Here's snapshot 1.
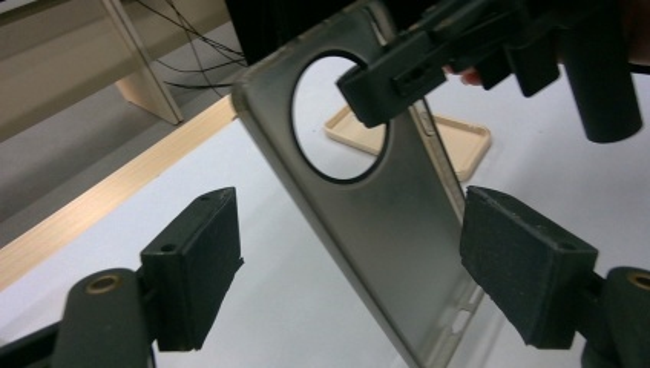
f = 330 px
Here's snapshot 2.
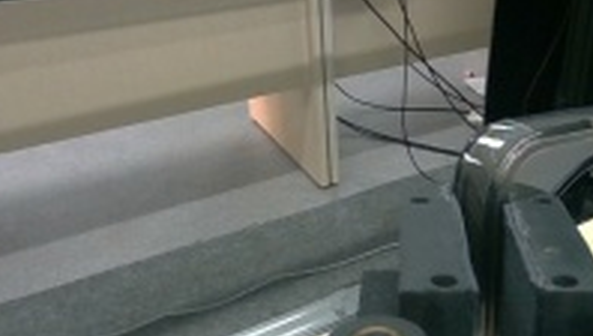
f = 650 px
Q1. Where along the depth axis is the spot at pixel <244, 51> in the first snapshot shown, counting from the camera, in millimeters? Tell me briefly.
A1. 1530 mm.

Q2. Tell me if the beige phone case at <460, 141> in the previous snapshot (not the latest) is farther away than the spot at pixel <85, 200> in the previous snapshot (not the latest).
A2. No

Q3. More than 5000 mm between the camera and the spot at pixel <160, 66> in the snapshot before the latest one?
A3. No

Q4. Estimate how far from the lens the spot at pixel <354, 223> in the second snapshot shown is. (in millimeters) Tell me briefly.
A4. 1789 mm.

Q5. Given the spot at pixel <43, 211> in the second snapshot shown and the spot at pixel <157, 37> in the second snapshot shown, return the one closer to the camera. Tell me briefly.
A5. The nearer one is the spot at pixel <157, 37> in the second snapshot shown.

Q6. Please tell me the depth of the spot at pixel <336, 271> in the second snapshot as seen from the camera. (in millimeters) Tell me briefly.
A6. 1629 mm or so.

